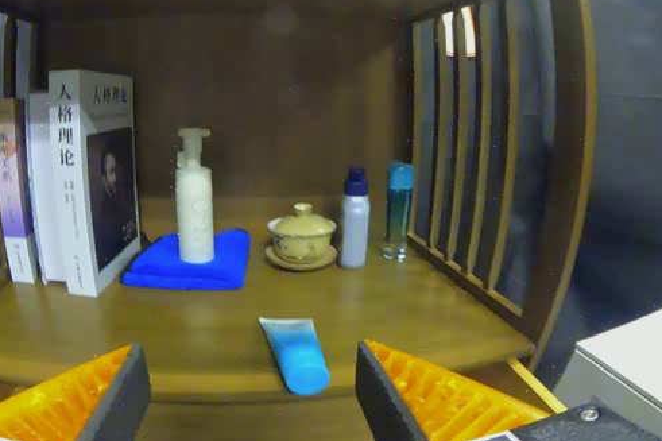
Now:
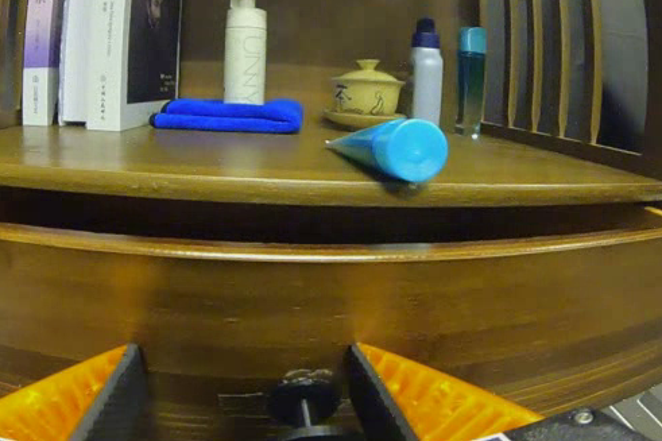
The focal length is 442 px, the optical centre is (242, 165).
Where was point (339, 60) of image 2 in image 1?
[281, 189]
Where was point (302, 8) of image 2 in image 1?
[248, 133]
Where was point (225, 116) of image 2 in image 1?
[181, 276]
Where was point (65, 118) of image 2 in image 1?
[48, 278]
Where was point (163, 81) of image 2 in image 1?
[126, 230]
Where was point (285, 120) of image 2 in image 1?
[229, 279]
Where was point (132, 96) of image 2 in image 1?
[102, 261]
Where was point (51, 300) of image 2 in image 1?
out of view
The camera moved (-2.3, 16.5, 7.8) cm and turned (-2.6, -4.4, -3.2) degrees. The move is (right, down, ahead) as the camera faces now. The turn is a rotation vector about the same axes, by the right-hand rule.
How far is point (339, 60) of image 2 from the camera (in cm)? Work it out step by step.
In image 1: (281, 189)
Lens distortion: too large to triangulate
Estimated depth ≈ 54.4 cm
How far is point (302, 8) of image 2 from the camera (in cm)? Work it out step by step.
In image 1: (248, 133)
Lens distortion: too large to triangulate
Estimated depth ≈ 53.3 cm
